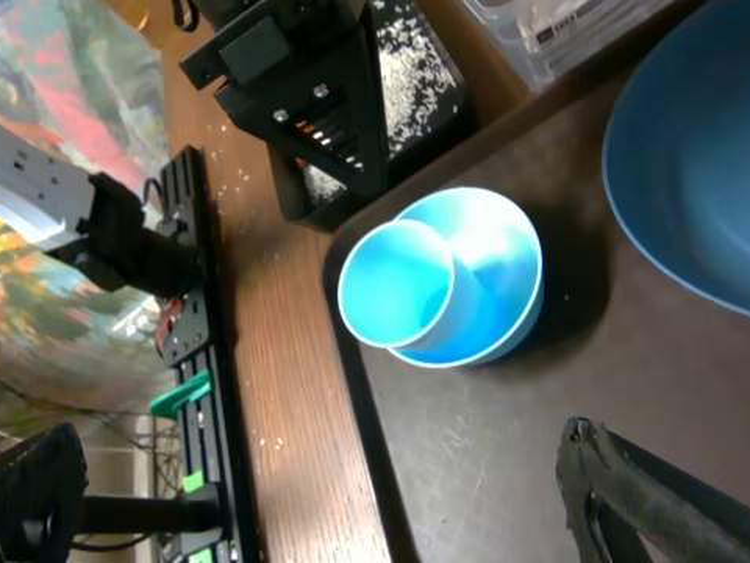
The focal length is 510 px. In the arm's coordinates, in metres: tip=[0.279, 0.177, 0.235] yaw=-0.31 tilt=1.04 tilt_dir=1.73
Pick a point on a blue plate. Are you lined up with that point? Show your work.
Blue plate: pixel (708, 157)
Spot straight below the gripper: (593, 503)
Offset right in the picture ≈ 0.100 m
Offset up in the picture ≈ 0.178 m
Picture right, in the arm's axes = (cos(yaw), sin(yaw)) = (cos(-0.31), sin(-0.31)) = (0.952, -0.305)
Picture up, in the arm's axes = (-sin(yaw), cos(yaw)) = (0.305, 0.952)
Move = offset right × picture right + offset up × picture up = 0.100 × (0.952, -0.305) + 0.178 × (0.305, 0.952) = (0.149, 0.139) m
Target = tip + move = (0.279, 0.177) + (0.149, 0.139) = (0.428, 0.316) m
Distance to move = √(0.149² + 0.139²) = 0.204 m
Lined up (within 0.02 m)? 0.204 ≥ 0.02, so no
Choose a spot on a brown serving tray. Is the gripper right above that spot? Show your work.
Brown serving tray: pixel (638, 358)
Spot straight below the gripper: (593, 503)
Offset right in the picture ≈ 0.039 m
Offset up in the picture ≈ 0.072 m
Picture right, in the arm's axes = (cos(yaw), sin(yaw)) = (cos(-0.31), sin(-0.31)) = (0.952, -0.305)
Picture up, in the arm's axes = (-sin(yaw), cos(yaw)) = (0.305, 0.952)
Move = offset right × picture right + offset up × picture up = 0.039 × (0.952, -0.305) + 0.072 × (0.305, 0.952) = (0.059, 0.057) m
Target = tip + move = (0.279, 0.177) + (0.059, 0.057) = (0.338, 0.234) m
Distance to move = √(0.059² + 0.057²) = 0.082 m
Lined up (within 0.02 m)? 0.082 ≥ 0.02, so no
